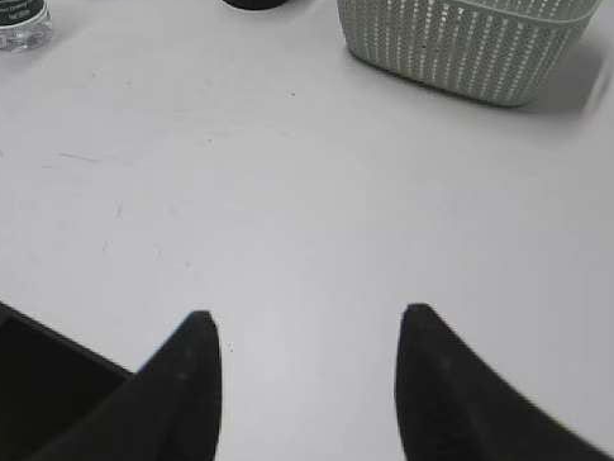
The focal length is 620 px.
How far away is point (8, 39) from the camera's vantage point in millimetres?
545

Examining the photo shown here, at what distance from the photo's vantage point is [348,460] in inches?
13.17

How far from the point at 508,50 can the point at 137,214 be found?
0.981 feet

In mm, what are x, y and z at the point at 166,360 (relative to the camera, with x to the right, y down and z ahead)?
(-22, 20, 96)

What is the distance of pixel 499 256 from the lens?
41.8 centimetres

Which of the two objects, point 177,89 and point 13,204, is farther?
point 177,89

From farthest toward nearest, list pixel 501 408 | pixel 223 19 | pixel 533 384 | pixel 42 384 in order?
1. pixel 42 384
2. pixel 223 19
3. pixel 533 384
4. pixel 501 408

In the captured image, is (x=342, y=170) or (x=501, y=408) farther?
(x=342, y=170)

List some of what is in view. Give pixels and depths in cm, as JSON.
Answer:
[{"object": "basket", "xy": [474, 12], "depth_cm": 45.3}]

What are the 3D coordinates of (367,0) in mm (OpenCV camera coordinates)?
(48, -183, 495)

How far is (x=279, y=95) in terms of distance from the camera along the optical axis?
52.3 centimetres

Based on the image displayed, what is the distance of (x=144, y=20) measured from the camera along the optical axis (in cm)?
58.8

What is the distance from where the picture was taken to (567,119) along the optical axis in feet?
1.653

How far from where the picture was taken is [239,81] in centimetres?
53.3

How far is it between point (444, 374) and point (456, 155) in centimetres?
40.5

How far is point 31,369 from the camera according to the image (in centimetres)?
114.5

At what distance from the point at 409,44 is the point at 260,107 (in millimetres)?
132

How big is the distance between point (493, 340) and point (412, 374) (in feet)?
0.947
